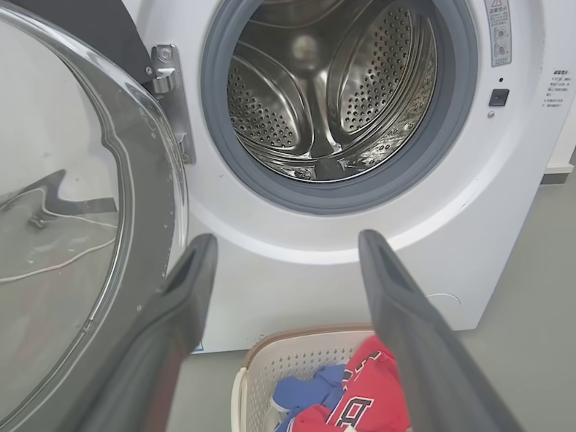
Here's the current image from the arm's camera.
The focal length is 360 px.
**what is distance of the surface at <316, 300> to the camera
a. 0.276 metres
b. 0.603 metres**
b

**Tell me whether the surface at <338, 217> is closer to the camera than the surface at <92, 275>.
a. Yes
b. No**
b

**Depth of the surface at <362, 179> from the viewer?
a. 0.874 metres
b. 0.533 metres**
b

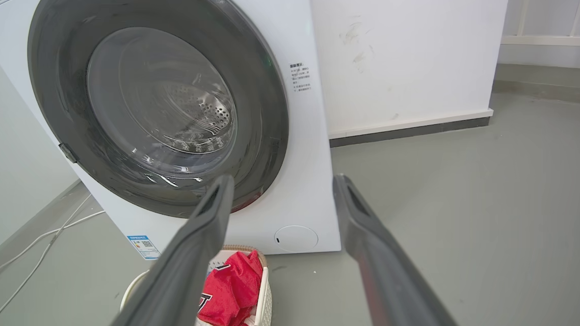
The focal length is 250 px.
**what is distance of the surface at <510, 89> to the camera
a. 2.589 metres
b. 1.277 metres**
b

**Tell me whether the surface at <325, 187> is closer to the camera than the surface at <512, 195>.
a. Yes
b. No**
a

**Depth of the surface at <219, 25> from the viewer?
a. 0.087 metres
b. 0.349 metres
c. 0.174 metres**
b

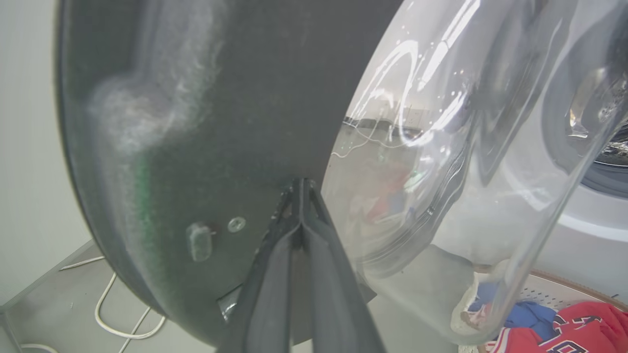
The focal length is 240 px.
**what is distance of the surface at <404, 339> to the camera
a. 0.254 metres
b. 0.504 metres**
b

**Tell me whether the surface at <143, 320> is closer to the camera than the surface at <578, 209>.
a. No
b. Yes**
a

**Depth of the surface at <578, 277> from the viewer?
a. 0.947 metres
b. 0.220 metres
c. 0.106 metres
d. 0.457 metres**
d

